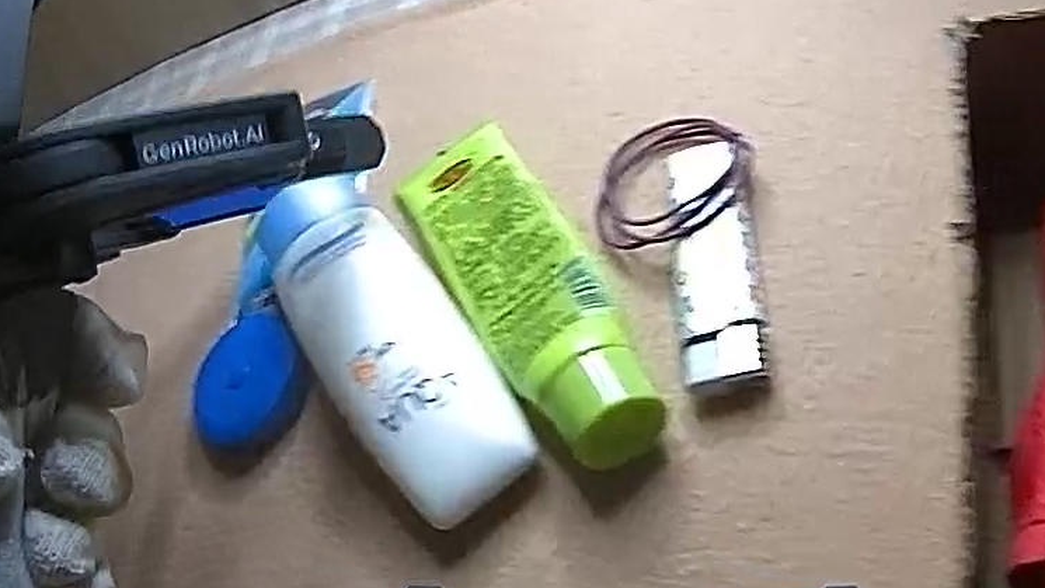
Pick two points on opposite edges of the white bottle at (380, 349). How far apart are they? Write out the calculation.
Actual span: about 4.7 cm
Opposite edges: (324, 387), (452, 303)
Apparent span = sqrt((452 - 324)^2 + (387 - 303)^2) = 153 px
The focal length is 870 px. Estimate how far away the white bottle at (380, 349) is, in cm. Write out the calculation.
Distance from the camera = focal length * actual span / apparent span = 870 * 4.7 / 153 = 26.7 cm
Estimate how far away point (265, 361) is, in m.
0.287
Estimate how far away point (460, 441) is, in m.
0.235
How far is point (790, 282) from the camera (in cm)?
24.4
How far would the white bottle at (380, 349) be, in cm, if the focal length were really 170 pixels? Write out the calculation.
Distance from the camera = focal length * actual span / apparent span = 170 * 4.7 / 153 = 5.2 cm
